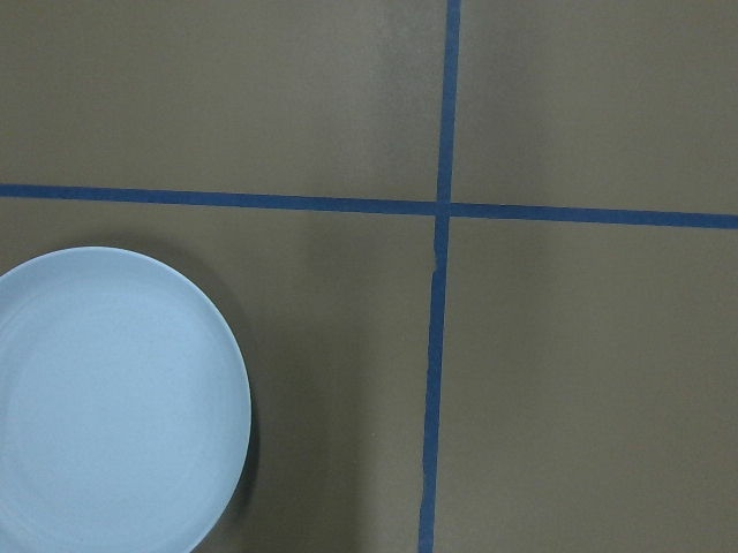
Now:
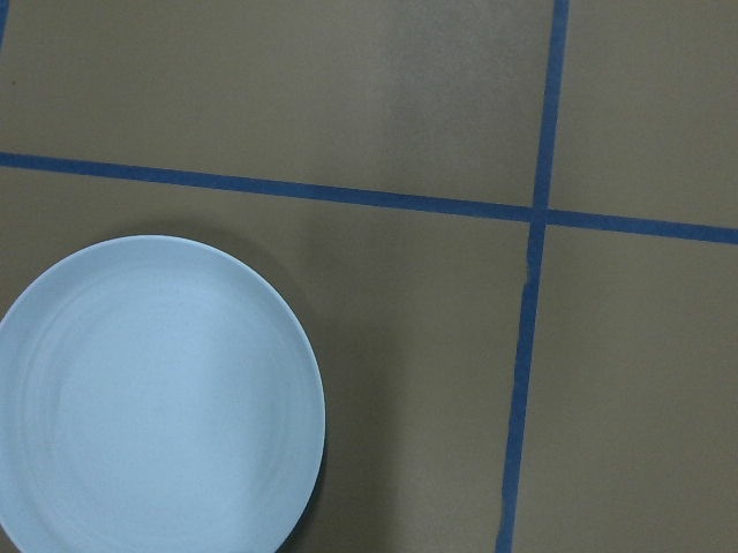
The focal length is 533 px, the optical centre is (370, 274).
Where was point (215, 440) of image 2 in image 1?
[155, 435]
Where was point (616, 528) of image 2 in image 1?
[529, 491]
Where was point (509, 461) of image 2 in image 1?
[428, 436]
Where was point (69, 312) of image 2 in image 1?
[15, 324]
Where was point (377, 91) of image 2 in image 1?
[292, 106]
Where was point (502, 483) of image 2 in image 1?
[423, 457]
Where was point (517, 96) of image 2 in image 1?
[417, 103]
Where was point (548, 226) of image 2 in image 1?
[451, 218]
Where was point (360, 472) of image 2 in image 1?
[292, 456]
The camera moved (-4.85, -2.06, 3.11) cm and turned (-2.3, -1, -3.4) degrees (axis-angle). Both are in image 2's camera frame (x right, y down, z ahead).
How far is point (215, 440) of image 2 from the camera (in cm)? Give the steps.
Match in image 1: (155, 435)
Lens distortion: small
Without the rotation = (155, 435) rotated by (2.3, 1, 3.4) degrees = (160, 398)
Parallax in x = 160 - 215 = -55 px
Pixels from centre = 160 - 370 = -210 px
Depth = (focal length * move right - pixels from centre * move ahead) / parallax = (533 * (-4.85) - (-210) * 3.11) / (-55) = (-2585.05 - (-653.1)) / (-55) = -1931.95 / (-55) = 35.1 cm
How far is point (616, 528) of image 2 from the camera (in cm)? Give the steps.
Match in image 1: (529, 491)
Lens distortion: small
Without the rotation = (529, 491) rotated by (2.3, 1, 3.4) degrees = (524, 477)
Parallax in x = 524 - 616 = -92 px
Pixels from centre = 524 - 370 = 154 px
Depth = (focal length * move right - pixels from centre * move ahead) / parallax = (533 * (-4.85) - 154 * 3.11) / (-92) = (-2585.05 - 478.94) / (-92) = -3063.99 / (-92) = 33.3 cm
